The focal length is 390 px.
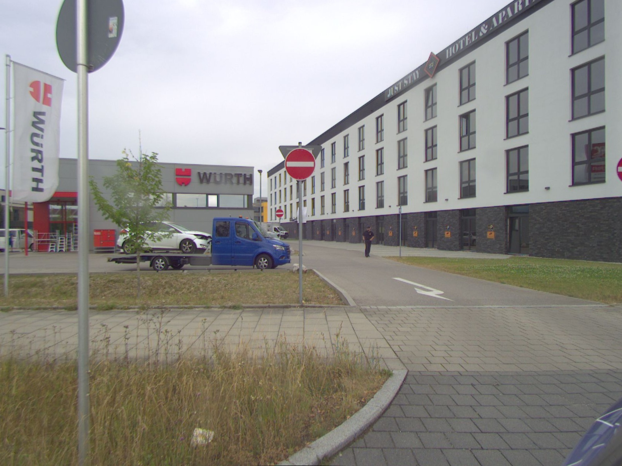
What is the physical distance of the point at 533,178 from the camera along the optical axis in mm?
21888

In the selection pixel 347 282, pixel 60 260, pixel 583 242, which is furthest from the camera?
pixel 60 260

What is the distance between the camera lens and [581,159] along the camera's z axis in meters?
19.5

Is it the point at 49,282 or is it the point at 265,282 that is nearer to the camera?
the point at 265,282

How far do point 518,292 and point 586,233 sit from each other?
14160 mm

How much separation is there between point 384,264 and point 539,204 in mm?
10496

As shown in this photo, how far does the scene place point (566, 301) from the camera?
23.6ft

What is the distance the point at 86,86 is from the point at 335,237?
47.9 metres

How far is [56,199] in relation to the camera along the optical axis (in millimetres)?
28995

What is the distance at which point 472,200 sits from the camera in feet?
86.8

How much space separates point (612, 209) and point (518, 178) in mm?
6085

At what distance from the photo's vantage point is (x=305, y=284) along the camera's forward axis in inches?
401

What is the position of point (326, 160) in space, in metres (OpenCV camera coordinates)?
(2.10, -9.38, 52.29)

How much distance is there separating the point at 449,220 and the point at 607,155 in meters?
11.1

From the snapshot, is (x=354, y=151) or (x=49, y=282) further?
(x=354, y=151)

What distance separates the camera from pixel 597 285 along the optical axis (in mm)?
9340

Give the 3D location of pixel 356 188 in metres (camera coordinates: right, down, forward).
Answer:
(5.10, -4.78, 43.51)

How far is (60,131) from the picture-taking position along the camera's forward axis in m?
12.1

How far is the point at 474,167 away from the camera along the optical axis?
26835mm

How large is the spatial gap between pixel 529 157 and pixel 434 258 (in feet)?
29.1

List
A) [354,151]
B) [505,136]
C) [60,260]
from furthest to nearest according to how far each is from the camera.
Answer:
[354,151] → [505,136] → [60,260]

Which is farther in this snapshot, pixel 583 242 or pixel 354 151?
pixel 354 151

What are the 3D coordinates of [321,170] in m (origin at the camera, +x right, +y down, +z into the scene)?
(1.47, -8.43, 54.29)
